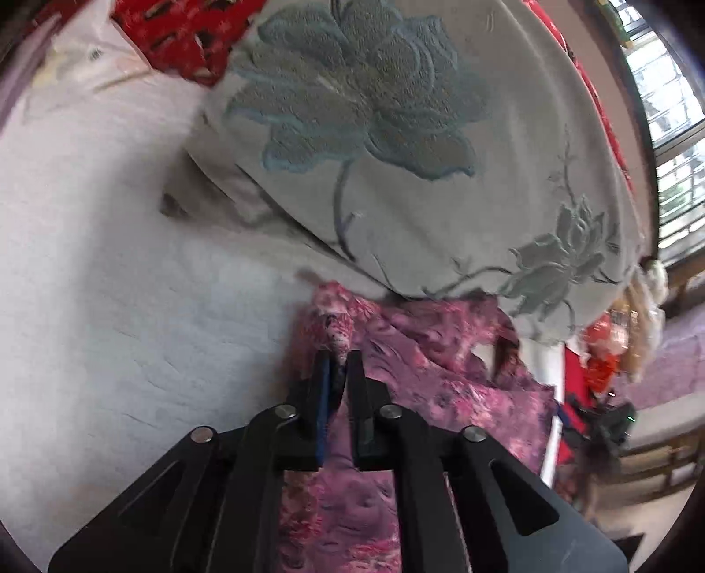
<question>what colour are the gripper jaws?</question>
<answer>black</answer>
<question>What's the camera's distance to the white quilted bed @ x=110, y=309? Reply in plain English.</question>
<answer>The white quilted bed @ x=110, y=309 is at a depth of 109 mm.</answer>
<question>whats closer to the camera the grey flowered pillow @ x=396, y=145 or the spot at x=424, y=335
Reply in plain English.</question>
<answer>Of the grey flowered pillow @ x=396, y=145 and the spot at x=424, y=335, the shallower in depth is the grey flowered pillow @ x=396, y=145.</answer>
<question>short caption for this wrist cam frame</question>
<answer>Gripper over patterned fabric on a bed</answer>
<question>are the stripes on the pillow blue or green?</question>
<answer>no stripes, it has flowers</answer>
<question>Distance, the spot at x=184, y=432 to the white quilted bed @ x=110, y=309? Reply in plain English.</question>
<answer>The real-world distance between the spot at x=184, y=432 and the white quilted bed @ x=110, y=309 is approximately 78 mm.</answer>
